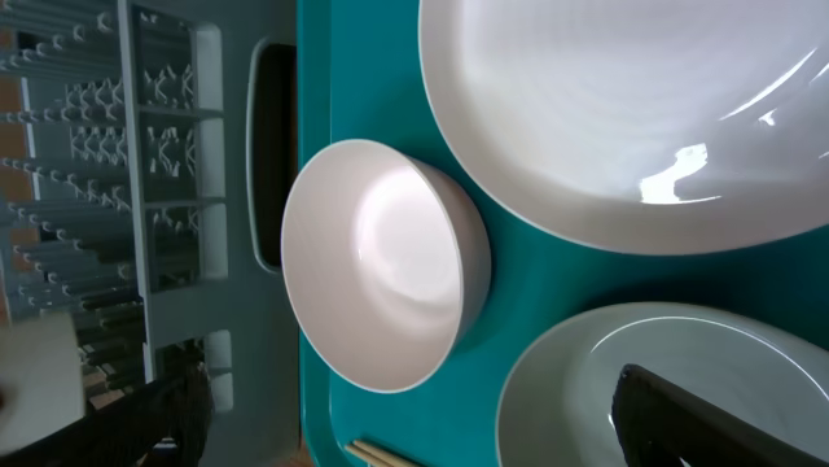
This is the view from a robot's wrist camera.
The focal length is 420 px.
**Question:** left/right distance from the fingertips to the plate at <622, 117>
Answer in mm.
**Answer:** Right 82 millimetres

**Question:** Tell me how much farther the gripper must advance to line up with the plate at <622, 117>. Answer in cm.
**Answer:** 10 centimetres

